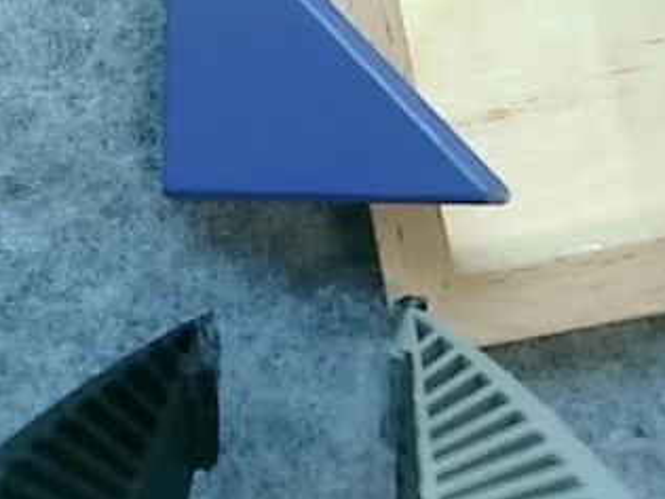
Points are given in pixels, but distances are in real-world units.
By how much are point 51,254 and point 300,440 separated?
4.5 cm

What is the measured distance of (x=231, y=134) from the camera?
124mm

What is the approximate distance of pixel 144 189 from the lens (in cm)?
13.7

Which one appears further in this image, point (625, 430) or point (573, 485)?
point (625, 430)

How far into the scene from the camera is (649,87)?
0.443 ft

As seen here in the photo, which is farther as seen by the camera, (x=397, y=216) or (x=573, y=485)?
(x=397, y=216)

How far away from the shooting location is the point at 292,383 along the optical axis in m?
0.136

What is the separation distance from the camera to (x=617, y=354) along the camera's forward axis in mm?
135

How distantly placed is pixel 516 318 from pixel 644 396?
0.075ft

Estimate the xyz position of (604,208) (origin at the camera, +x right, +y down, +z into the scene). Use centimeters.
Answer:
(3.7, -0.6, 13.4)

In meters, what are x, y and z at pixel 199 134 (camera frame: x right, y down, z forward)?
(-0.018, -0.015, 0.126)

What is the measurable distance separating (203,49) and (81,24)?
0.96 inches

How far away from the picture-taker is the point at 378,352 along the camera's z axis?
13.6cm

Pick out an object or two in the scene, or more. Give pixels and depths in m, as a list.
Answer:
- dark blue triangle (273, 72): 0.122 m

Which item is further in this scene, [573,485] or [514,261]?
[514,261]

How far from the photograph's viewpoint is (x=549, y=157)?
0.442 ft

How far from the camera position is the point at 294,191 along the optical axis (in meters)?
0.121

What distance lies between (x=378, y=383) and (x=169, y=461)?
3.8 centimetres
